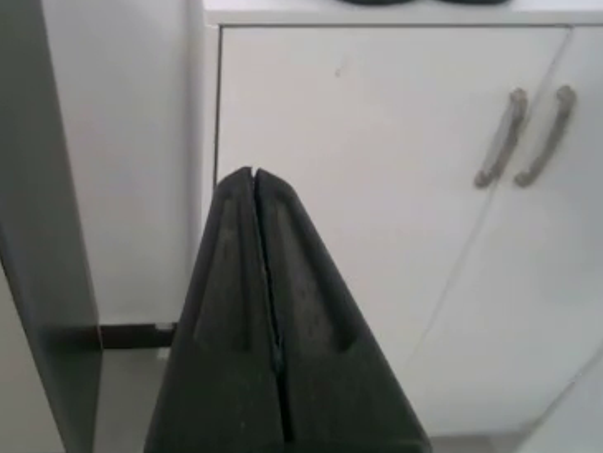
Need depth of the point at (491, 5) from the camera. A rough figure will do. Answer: 38 cm
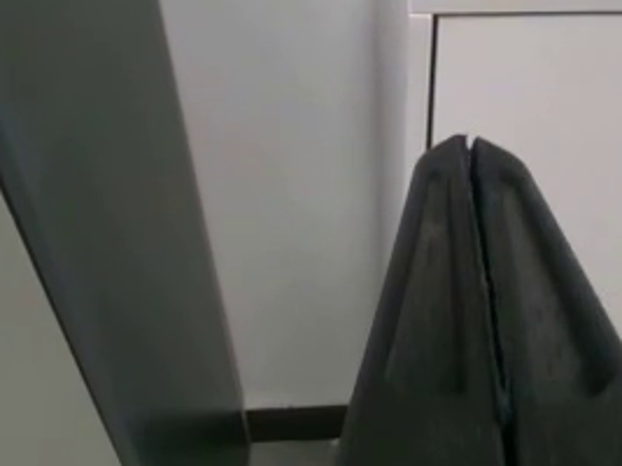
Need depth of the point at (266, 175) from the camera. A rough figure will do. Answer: 68 cm
